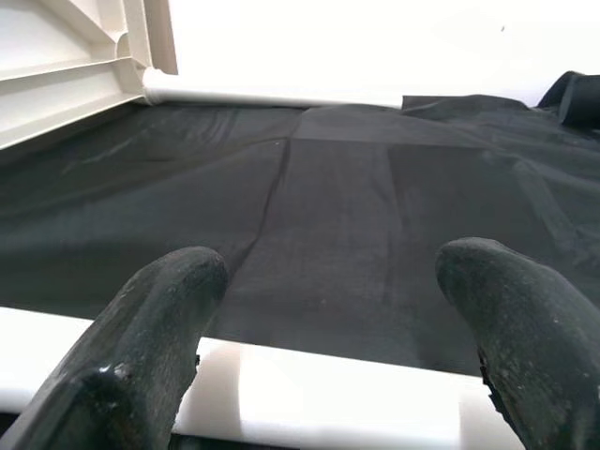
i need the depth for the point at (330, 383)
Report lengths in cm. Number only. 11.4
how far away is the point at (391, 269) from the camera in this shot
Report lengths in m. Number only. 0.195
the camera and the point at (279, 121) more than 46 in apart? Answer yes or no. no
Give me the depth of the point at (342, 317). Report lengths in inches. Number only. 6.4
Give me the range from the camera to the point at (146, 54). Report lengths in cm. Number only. 52.7
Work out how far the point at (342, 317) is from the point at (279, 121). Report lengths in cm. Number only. 36.5
